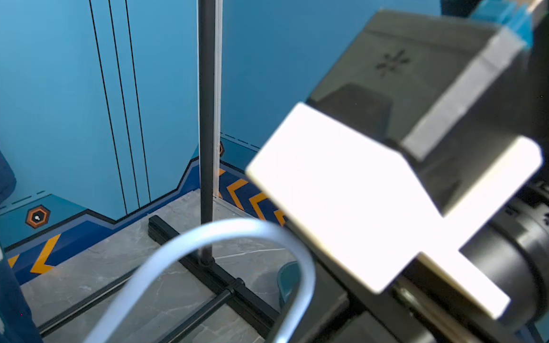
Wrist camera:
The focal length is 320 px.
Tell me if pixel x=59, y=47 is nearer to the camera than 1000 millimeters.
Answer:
yes
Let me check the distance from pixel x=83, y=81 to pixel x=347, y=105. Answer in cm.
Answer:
roughly 63.1 centimeters
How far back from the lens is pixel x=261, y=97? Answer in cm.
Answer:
roughly 75.9 centimeters
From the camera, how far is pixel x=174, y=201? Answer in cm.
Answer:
roughly 83.4 centimeters
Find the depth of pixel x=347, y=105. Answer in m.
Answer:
roughly 0.068 meters
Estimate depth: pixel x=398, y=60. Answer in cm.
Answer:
roughly 6.7 centimeters
